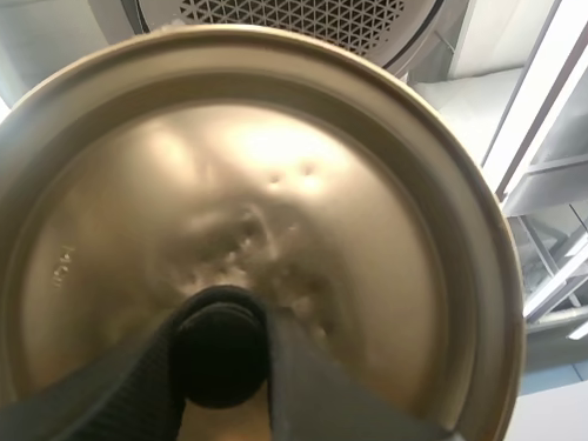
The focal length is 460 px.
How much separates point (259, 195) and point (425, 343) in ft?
0.22

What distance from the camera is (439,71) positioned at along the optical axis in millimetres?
1765

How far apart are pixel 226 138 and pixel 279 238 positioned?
34mm

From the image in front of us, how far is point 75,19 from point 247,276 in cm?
213.9

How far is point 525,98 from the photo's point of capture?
147.6cm

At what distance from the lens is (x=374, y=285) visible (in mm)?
142

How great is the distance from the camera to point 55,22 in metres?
1.85

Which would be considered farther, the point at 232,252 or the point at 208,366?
the point at 232,252

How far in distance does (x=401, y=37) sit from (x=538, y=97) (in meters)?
0.66

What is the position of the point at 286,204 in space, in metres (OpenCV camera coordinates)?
(-0.002, -0.005, 0.141)

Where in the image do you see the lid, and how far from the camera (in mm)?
(244, 189), 140 mm

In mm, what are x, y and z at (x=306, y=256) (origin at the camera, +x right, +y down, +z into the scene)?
(4, 11, 141)

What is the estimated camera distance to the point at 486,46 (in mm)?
1653

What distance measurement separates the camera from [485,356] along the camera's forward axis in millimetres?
134

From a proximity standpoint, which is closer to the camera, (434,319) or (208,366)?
(208,366)

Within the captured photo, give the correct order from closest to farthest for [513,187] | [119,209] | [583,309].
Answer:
[119,209]
[513,187]
[583,309]

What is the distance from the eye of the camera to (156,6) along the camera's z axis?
38.12 inches

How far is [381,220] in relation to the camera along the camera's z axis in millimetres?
141
